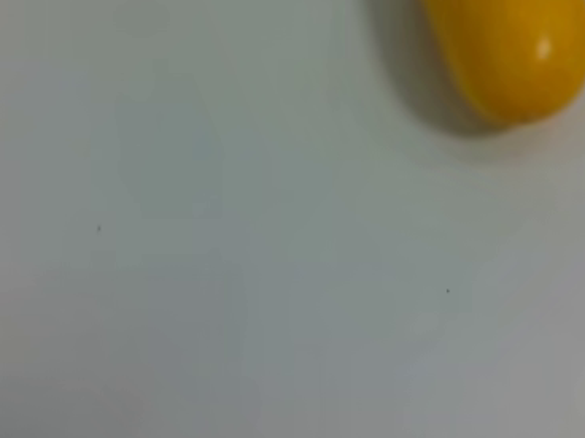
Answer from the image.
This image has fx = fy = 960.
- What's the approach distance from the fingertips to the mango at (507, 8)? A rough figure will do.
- 25 cm
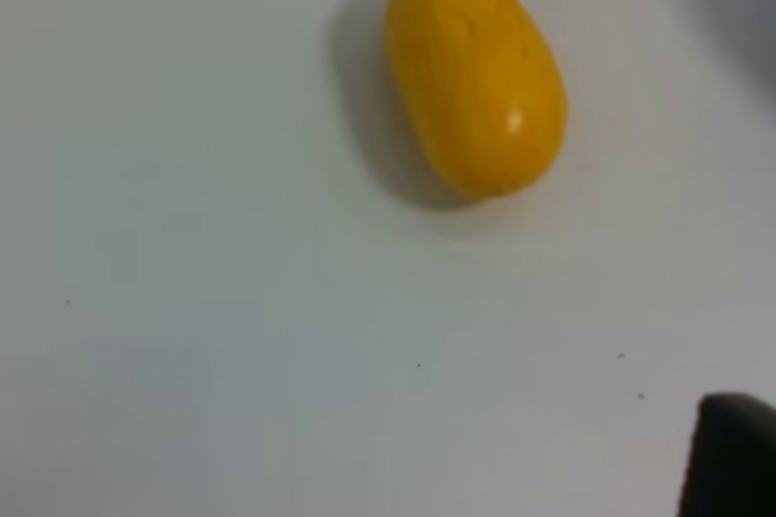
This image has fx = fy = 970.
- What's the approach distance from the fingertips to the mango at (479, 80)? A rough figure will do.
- 25 cm
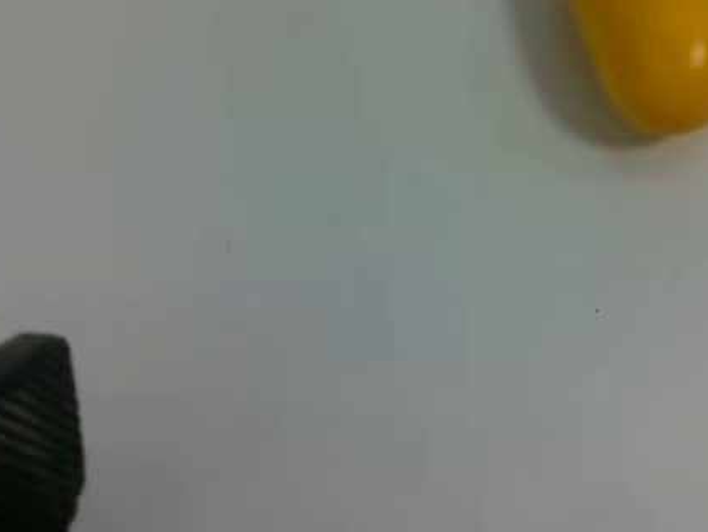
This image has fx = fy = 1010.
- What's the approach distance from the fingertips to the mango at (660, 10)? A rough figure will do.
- 25 cm
